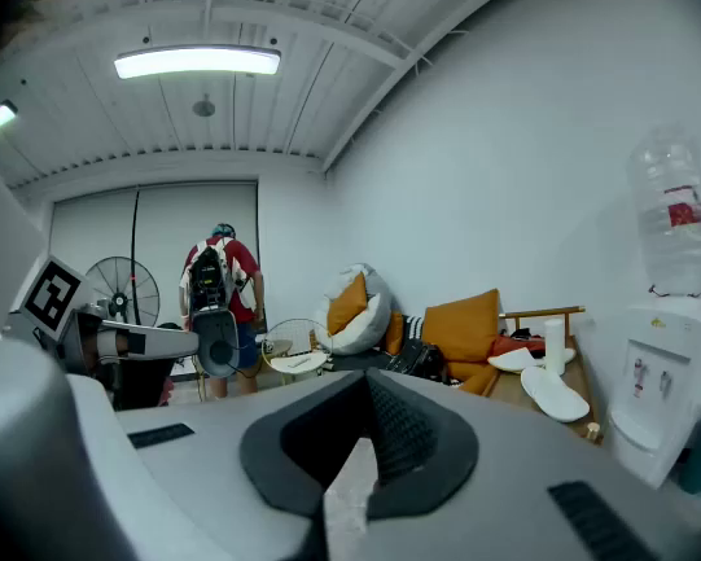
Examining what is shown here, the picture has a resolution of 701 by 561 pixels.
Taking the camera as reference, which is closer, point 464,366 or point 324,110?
point 464,366

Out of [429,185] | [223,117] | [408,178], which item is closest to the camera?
[429,185]

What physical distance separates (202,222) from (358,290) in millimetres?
2374

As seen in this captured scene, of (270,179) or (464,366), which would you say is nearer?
(464,366)

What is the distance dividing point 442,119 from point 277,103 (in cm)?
170.3

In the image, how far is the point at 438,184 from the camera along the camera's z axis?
1.199 meters

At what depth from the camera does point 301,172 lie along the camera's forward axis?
2690 millimetres

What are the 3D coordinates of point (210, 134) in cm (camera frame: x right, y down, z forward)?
(-180.5, -181.1, 183.8)

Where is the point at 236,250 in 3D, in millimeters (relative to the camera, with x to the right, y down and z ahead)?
(-859, -217, 1367)

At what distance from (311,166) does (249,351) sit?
8.814ft

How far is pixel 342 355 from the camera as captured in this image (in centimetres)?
159.2

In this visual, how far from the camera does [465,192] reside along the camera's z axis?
1.021m

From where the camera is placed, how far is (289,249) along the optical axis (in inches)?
102.85

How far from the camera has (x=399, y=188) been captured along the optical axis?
61.49 inches

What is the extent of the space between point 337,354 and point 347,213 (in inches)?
67.37

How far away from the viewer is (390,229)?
1.717 metres

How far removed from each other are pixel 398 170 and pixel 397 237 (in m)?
0.610

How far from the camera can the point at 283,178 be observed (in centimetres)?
258.1

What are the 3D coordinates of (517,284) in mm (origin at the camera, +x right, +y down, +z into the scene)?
(855, 27, 809)

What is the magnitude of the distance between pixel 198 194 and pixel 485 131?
3.285 meters

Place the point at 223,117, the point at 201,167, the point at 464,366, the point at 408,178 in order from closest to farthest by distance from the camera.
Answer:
the point at 464,366 → the point at 408,178 → the point at 223,117 → the point at 201,167

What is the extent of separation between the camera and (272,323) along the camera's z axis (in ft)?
8.186
